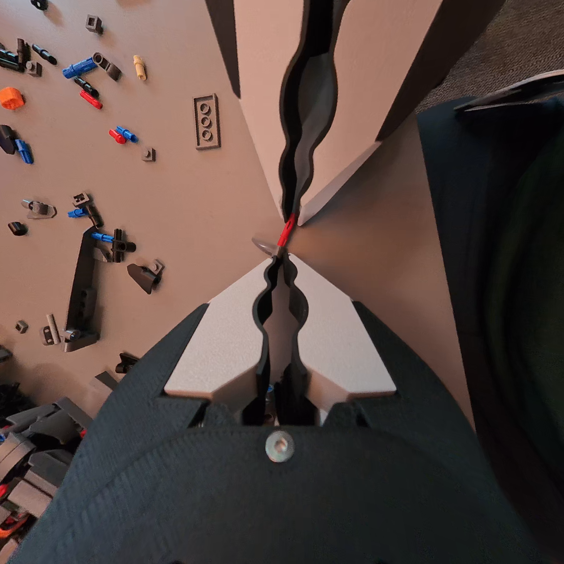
**Question:** Can you tell if the tan pin at (139, 67) is more than 30 cm away from the camera?
[A] Yes
[B] No
**Answer:** B

**Question:** How far into the scene is the grey three-hole plate at (206, 121), counting from the camera?
[A] 15.3 cm
[B] 52.0 cm
[C] 95.7 cm
[D] 28.2 cm
**Answer:** A

**Question:** In this picture, how far from the camera is the partly built grey model at (30, 442)?
[A] 8.9 cm
[B] 15.8 cm
[C] 28.2 cm
**Answer:** B

**Question:** Give the depth of the long dark beam at (82, 293) relative to the camera.
[A] 3.7 cm
[B] 10.4 cm
[C] 6.2 cm
[D] 17.3 cm
**Answer:** D

